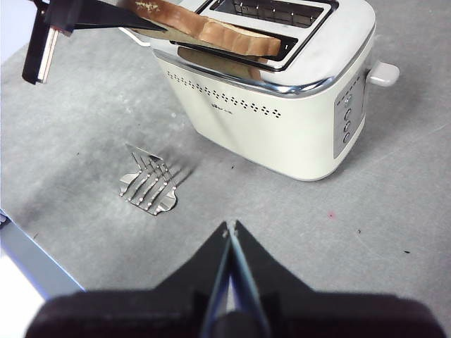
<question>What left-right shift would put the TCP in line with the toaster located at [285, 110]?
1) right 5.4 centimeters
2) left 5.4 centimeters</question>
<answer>1)</answer>
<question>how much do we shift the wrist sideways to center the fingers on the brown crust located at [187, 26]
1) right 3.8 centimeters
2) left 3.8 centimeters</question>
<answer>2)</answer>
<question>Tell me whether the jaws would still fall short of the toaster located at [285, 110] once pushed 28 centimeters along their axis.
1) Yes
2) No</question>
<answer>2)</answer>
